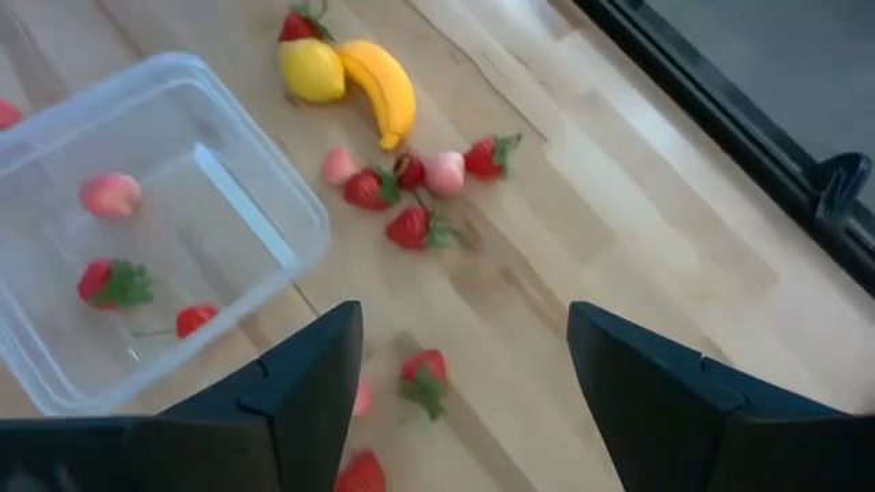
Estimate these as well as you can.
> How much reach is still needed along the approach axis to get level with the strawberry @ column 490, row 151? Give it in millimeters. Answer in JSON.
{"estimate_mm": 238}
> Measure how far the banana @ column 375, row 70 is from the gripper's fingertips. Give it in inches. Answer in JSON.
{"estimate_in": 11.1}
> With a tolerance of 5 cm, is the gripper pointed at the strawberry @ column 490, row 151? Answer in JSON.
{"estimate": true}
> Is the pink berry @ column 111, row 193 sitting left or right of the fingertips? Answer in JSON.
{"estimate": "left"}
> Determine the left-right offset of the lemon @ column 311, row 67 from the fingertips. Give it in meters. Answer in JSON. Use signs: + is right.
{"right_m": -0.103}
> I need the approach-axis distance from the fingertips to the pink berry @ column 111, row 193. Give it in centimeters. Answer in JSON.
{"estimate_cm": 18.5}
